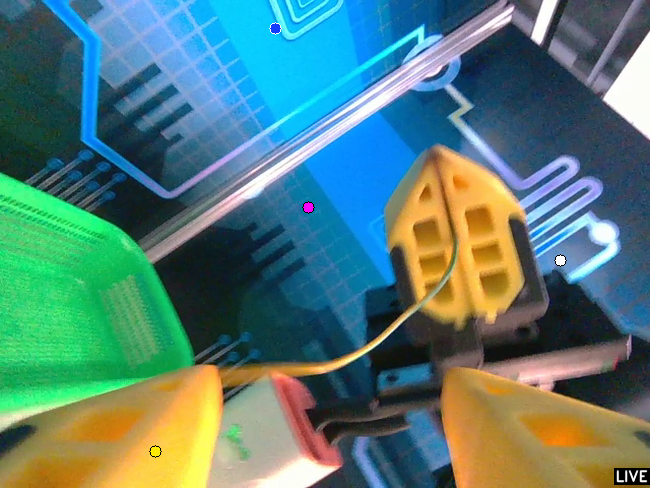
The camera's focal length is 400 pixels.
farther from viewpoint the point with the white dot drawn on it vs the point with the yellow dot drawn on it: The point with the white dot drawn on it
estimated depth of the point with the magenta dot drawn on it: 31.5 inches
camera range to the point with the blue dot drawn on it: 23.5 inches
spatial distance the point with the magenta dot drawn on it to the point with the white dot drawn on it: 18.2 inches
